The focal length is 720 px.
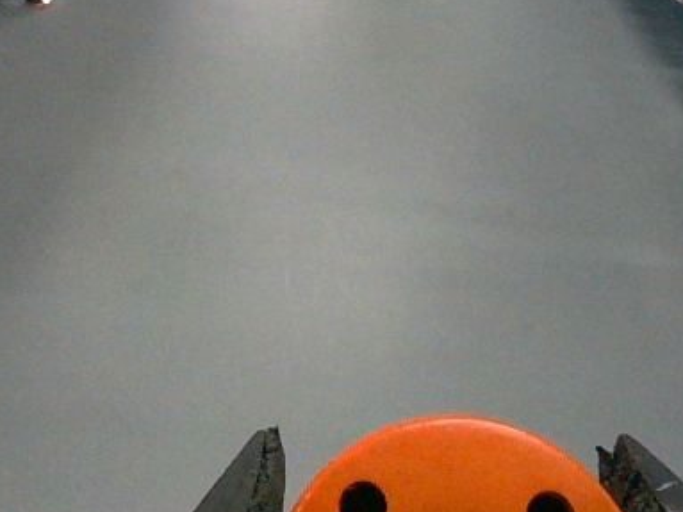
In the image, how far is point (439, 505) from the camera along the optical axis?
7.9 centimetres

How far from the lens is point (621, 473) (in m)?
0.089

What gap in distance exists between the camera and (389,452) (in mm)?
83

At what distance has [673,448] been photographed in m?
1.308

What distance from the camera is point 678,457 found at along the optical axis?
1.296m

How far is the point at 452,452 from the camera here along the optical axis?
0.082m

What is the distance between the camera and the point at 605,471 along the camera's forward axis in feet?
0.326

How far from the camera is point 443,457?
8.2 centimetres
